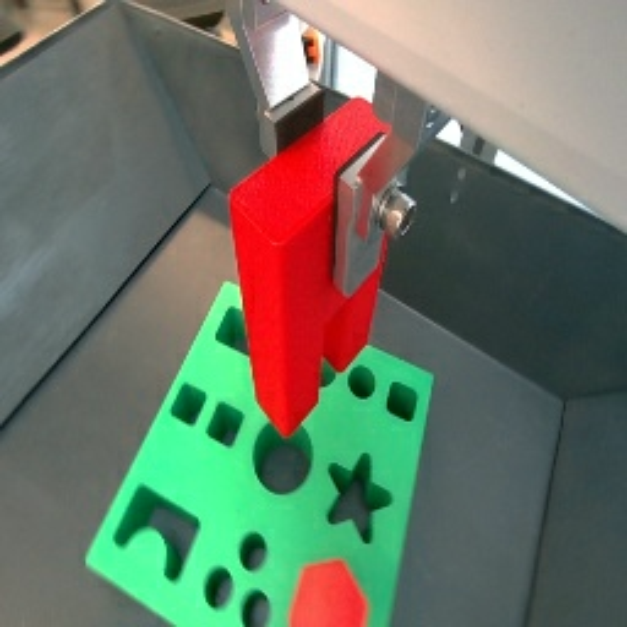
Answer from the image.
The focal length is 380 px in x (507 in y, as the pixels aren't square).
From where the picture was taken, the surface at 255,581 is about 292 mm away.
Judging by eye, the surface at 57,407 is 402 mm from the camera.
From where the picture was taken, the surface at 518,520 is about 361 mm away.
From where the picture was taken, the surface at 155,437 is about 340 mm away.
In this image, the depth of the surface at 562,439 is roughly 388 mm.
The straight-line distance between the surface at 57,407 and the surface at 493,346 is 479 mm.
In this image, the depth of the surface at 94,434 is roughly 391 mm.
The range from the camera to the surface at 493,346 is 429 mm.
